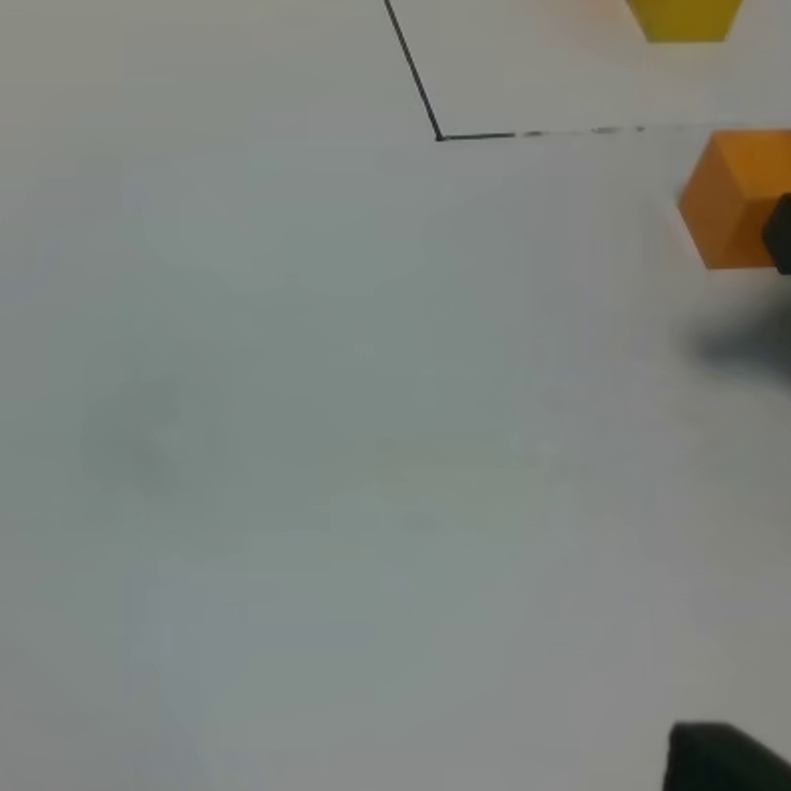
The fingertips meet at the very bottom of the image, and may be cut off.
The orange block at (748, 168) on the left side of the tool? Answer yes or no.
No
